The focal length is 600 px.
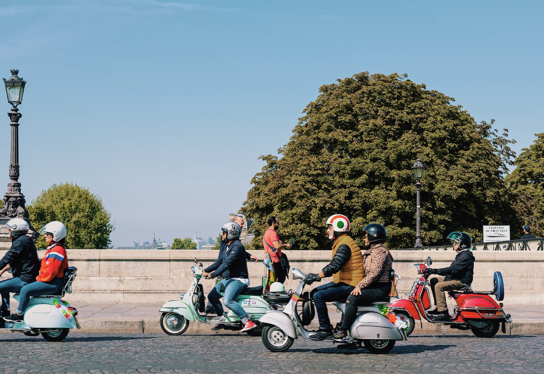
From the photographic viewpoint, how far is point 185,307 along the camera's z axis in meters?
8.69

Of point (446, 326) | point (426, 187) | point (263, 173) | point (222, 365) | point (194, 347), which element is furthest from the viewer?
point (263, 173)

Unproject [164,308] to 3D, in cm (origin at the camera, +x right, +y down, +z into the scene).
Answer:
(-155, 175, 871)

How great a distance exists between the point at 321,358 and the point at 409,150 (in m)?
27.4

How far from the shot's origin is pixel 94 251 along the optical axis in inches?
509

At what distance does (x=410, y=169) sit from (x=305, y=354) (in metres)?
27.2

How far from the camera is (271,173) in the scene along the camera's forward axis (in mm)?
39562

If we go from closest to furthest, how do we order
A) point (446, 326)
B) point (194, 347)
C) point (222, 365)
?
point (222, 365), point (194, 347), point (446, 326)

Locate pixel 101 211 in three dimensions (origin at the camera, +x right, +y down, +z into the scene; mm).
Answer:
(-20292, 2889, 72000)

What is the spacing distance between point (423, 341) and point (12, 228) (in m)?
5.93

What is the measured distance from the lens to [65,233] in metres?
8.11

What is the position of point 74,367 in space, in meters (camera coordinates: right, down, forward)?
(-2.04, 1.87, 6.25)

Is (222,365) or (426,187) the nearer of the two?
(222,365)

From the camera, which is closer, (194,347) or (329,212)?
(194,347)

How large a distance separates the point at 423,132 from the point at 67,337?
93.4ft

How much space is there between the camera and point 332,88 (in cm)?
3784

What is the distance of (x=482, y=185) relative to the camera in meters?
34.1

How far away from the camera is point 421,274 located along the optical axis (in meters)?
9.45

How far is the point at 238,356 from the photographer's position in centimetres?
710

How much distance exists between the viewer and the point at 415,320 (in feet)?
32.7

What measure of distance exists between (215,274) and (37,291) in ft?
7.79

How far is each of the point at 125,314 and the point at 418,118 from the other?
2748 cm
